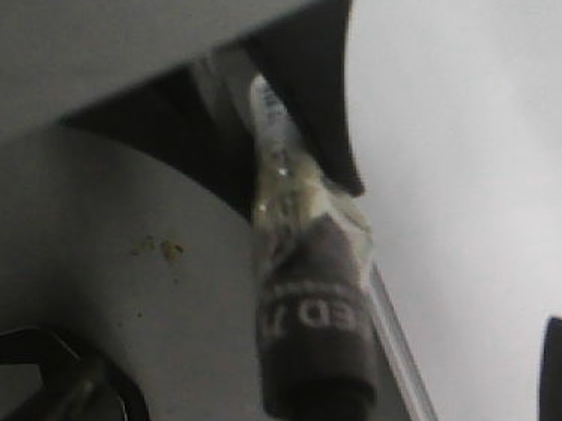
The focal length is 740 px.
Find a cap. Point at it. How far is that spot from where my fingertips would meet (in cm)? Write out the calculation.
Where the fingertips would meet: at (338, 406), depth ≈ 11.7 cm
Cap: at (331, 417), depth ≈ 11.9 cm
Forward = object depth - fingertip depth = 11.9 - 11.7 = 0.2 cm
Right of the fingertips ≈ -0.1 cm
Down from the fingertips ≈ 0.2 cm
Total distance = √(forward² + right² + down²) = √(0.2² + (-0.1)² + 0.2²) = 0.3 cm
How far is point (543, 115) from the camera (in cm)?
35.2
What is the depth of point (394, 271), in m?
0.426
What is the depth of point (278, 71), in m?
0.150
